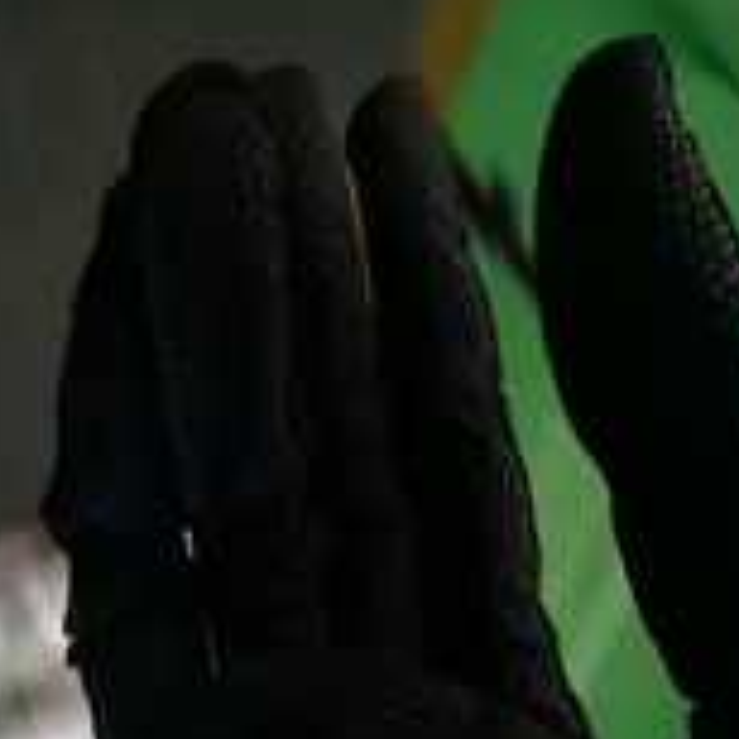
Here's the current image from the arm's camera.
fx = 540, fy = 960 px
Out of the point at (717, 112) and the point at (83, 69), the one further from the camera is the point at (717, 112).
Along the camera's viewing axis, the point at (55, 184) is 15.4 cm out.
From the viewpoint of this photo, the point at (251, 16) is 19.8 cm away.
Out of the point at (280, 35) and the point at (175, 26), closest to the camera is the point at (175, 26).
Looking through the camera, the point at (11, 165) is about 14.2 cm away.
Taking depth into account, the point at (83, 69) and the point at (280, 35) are 8.3 cm apart.
